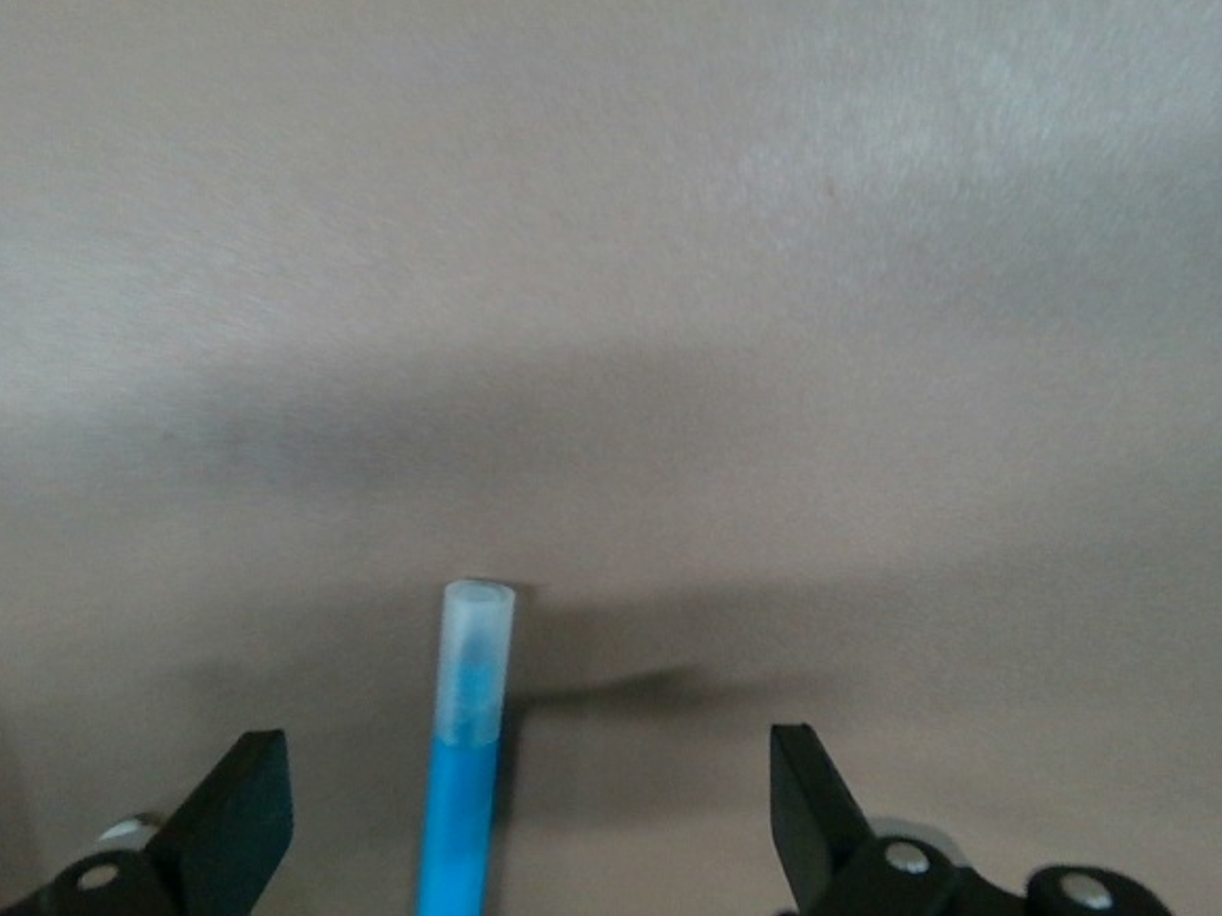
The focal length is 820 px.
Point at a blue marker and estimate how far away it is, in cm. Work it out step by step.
Location: (480, 611)
Edges: (432, 763), (495, 769)
Span in the image = sqrt((495 - 432)**2 + (769 - 763)**2) = 63 px
Physical span ~ 1.4 cm
Depth = focal length * physical span / span in the image = 820 * 1.4 / 63 = 18.2 cm
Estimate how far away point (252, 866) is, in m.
0.132
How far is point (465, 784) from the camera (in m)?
0.187
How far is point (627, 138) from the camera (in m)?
0.165
